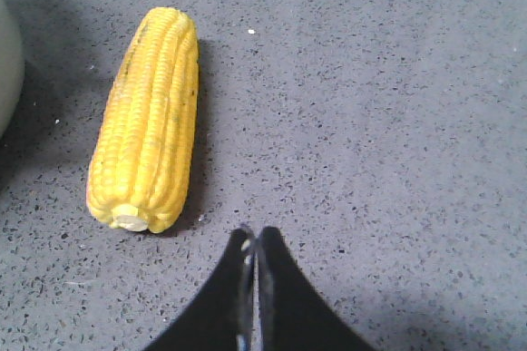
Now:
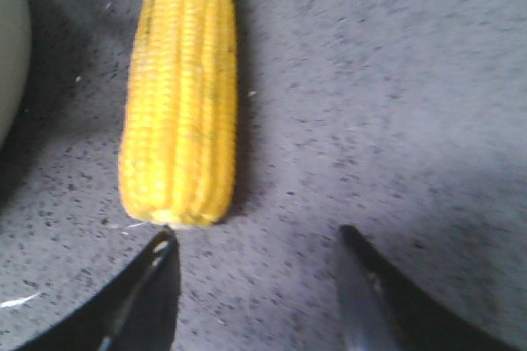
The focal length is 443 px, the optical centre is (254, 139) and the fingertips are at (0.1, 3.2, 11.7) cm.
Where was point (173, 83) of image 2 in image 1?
[144, 106]
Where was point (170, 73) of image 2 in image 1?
[142, 99]
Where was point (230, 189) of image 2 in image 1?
[184, 194]
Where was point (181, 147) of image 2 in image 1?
[145, 151]
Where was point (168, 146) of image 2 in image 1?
[134, 149]
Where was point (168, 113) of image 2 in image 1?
[137, 126]
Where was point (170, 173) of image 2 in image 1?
[134, 170]
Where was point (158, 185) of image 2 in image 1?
[122, 178]
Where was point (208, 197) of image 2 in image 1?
[164, 194]
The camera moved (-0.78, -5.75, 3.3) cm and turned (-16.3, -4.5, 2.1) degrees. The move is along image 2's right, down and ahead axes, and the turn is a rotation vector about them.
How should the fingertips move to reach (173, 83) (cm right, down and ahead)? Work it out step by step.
Match in image 1: (144, 106)
Lens distortion: small
With the camera's turn undone = (144, 106) rotated by (16.3, 4.5, -2.1) degrees = (171, -22)
Shift in y = -22 - 83 = -105 px
Pixels from centre = -22 - 139 = -161 px
Depth = (focal length * move down - pixels from centre * move ahead) / shift = (443 * (-5.75) - (-161) * 3.3) / (-105) = (-2547.25 - (-531.3)) / (-105) = -2015.95 / (-105) = 19.2 cm
Right of the camera = (x - centre x) * depth / focal length = (173 - 254) * 19.2 / 443 = -3.5 cm
Down from the camera = (y - centre y) * depth / focal length = (83 - 139) * 19.2 / 443 = -2.4 cm
From the fingertips = (right, down, depth) - fingertips = (-3.5, -2.4, 19.2) - (0.1, 3.2, 11.7) = (-3.6, -5.6, 7.5) cm
Between the fingers? no
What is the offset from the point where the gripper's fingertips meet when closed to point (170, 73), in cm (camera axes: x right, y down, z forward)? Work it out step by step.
Match in image 1: (142, 99)
Lens distortion: small
With the camera's turn undone = (142, 99) rotated by (16.3, 4.5, -2.1) degrees = (168, -29)
Shift in y = -29 - 73 = -102 px
Pixels from centre = -29 - 139 = -168 px
Depth = (focal length * move down - pixels from centre * move ahead) / shift = (443 * (-5.75) - (-168) * 3.3) / (-102) = (-2547.25 - (-554.4)) / (-102) = -1992.85 / (-102) = 19.5 cm
Right of the camera = (x - centre x) * depth / focal length = (170 - 254) * 19.5 / 443 = -3.7 cm
Down from the camera = (y - centre y) * depth / focal length = (73 - 139) * 19.5 / 443 = -2.9 cm
From the fingertips = (right, down, depth) - fingertips = (-3.7, -2.9, 19.5) - (0.1, 3.2, 11.7) = (-3.8, -6.1, 7.8) cm
Between the fingers? no
